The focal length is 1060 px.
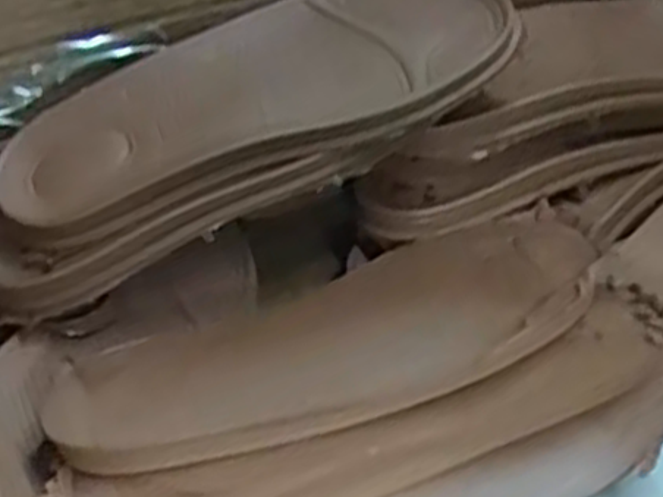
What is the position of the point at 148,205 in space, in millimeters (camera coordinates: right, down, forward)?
(-90, -21, 518)

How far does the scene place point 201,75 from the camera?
534 millimetres

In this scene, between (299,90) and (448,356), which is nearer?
(448,356)

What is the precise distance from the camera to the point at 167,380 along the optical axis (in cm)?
46.6

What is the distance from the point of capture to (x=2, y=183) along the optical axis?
21.31 inches

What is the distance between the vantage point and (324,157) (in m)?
0.528

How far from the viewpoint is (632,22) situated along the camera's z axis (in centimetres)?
64.3

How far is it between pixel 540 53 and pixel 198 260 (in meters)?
0.220

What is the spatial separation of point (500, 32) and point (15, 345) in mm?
289

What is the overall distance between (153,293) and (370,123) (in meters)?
0.147

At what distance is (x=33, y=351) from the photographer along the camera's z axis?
53.1 cm

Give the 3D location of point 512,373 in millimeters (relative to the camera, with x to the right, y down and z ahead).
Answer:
(79, 55, 470)

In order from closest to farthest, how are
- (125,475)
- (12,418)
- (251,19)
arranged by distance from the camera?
(125,475), (12,418), (251,19)

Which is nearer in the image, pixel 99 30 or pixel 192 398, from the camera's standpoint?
pixel 192 398

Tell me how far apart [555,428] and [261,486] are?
0.434 ft

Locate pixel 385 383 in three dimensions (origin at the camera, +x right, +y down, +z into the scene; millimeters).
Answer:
(23, 59, 464)

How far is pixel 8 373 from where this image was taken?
0.513 meters

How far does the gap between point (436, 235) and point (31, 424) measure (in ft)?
0.745

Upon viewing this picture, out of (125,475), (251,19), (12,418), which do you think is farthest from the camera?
(251,19)

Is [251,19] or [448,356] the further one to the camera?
[251,19]

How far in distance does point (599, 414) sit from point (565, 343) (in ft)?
0.112

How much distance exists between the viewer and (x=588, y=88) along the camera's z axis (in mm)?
579

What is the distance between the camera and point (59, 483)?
1.455 feet
